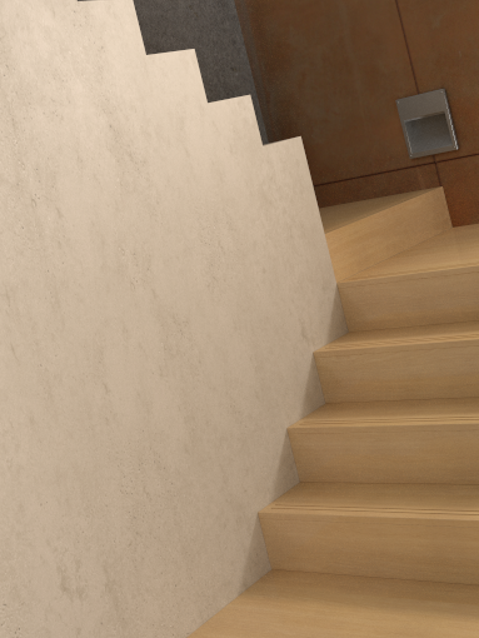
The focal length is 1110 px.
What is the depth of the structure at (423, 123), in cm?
472.1
